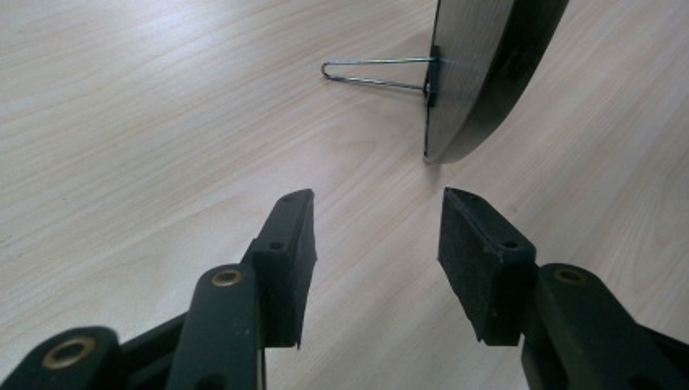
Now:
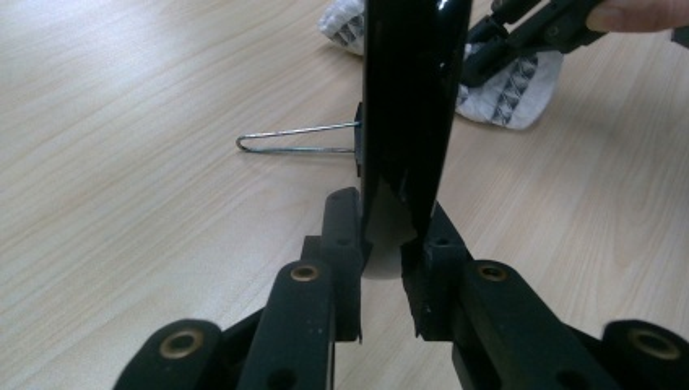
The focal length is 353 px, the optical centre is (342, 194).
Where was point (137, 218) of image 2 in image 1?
[227, 130]
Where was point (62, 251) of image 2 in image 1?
[165, 146]
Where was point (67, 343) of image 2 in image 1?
[167, 220]
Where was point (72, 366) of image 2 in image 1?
[171, 238]
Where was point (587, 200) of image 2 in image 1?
[634, 182]
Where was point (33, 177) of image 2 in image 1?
[142, 83]
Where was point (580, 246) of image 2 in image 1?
[623, 220]
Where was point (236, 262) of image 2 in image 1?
[310, 180]
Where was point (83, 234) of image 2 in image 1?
[182, 136]
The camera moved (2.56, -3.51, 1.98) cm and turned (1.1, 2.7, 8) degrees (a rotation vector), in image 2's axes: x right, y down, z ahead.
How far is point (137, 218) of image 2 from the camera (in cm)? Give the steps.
Same point in image 1: (227, 130)
Lens distortion: small
Without the rotation = (227, 130) rotated by (-1.1, -2.7, -8) degrees = (201, 154)
Shift in x = 201 - 137 = 64 px
Pixels from centre = 201 - 342 = -141 px
Depth = (focal length * move right - pixels from centre * move ahead) / shift = (353 * 2.56 - (-141) * 1.98) / 64 = (903.68 - (-279.18)) / 64 = 1182.86 / 64 = 18.5 cm
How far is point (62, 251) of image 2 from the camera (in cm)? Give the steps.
Same point in image 1: (165, 146)
Lens distortion: small
Without the rotation = (165, 146) rotated by (-1.1, -2.7, -8) degrees = (139, 179)
Shift in x = 139 - 62 = 77 px
Pixels from centre = 139 - 342 = -203 px
Depth = (focal length * move right - pixels from centre * move ahead) / shift = (353 * 2.56 - (-203) * 1.98) / 77 = (903.68 - (-401.94)) / 77 = 1305.62 / 77 = 17.0 cm
